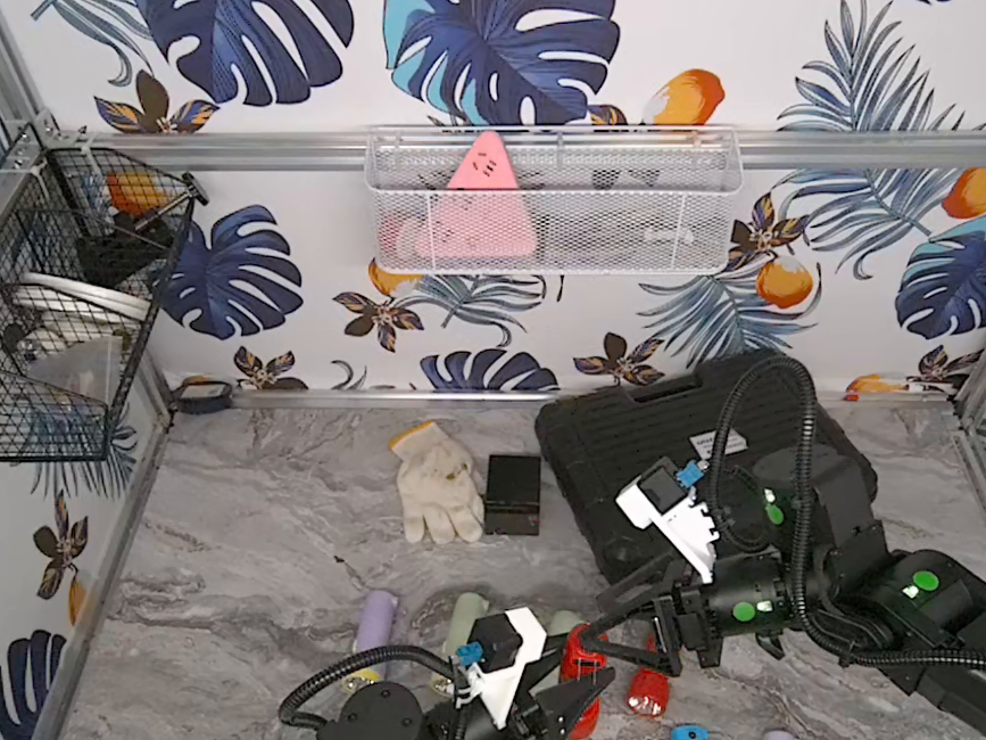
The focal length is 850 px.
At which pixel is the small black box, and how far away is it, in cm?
(512, 482), 109.9 cm
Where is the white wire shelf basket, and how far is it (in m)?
(487, 199), 0.939 m
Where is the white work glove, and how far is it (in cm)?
(441, 491), 112.4 cm
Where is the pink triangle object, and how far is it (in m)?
(466, 223), 0.897 m
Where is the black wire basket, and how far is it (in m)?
(24, 335), 0.860 m
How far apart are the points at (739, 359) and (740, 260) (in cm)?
16.8
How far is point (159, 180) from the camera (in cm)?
95.3
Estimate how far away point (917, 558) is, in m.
0.574
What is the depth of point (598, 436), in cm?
110.3
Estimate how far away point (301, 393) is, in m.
1.300
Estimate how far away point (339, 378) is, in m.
1.278
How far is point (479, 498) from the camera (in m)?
1.087
